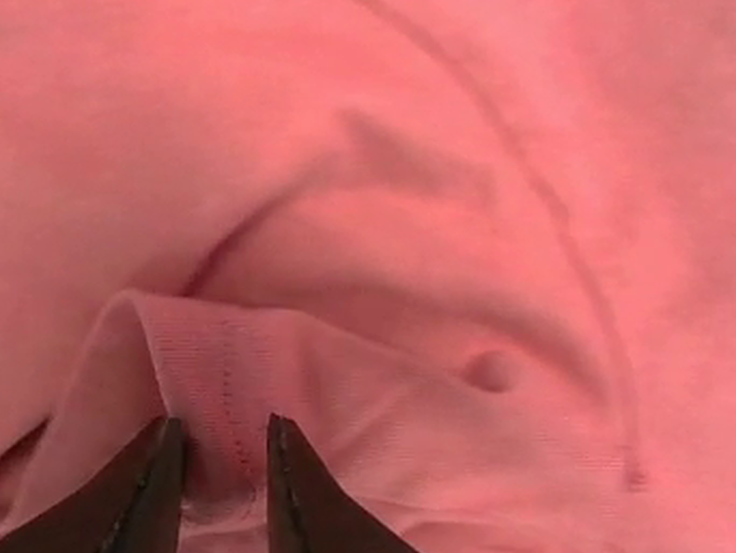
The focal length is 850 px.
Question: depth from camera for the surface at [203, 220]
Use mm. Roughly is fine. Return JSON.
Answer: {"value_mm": 159}

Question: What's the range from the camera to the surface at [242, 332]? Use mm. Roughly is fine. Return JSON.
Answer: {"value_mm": 154}

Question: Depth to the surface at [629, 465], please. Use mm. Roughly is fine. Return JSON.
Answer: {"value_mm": 169}

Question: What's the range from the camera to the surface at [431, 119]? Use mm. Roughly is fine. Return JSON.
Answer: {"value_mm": 162}

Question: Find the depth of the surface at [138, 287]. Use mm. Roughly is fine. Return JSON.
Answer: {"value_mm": 162}

